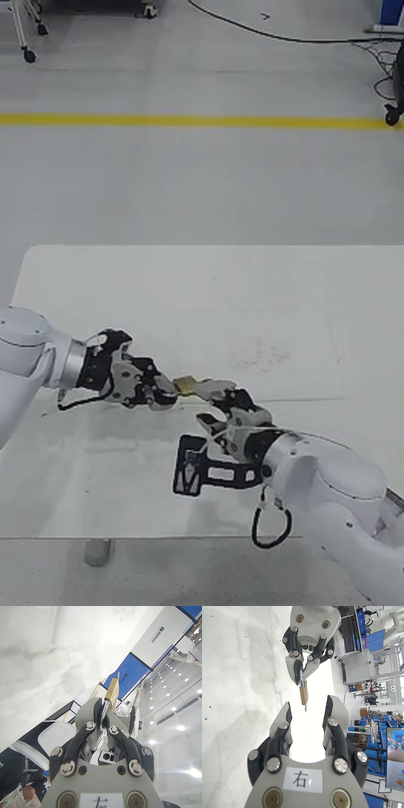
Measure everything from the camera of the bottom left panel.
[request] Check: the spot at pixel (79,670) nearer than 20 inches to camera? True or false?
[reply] True
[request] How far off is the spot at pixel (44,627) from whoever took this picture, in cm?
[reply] 8.8 centimetres
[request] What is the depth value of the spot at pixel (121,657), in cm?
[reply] 52.5 centimetres
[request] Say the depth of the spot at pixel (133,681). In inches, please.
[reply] 128.0 inches
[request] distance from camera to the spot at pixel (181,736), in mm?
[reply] 5145 millimetres
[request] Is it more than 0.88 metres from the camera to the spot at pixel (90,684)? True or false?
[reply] False
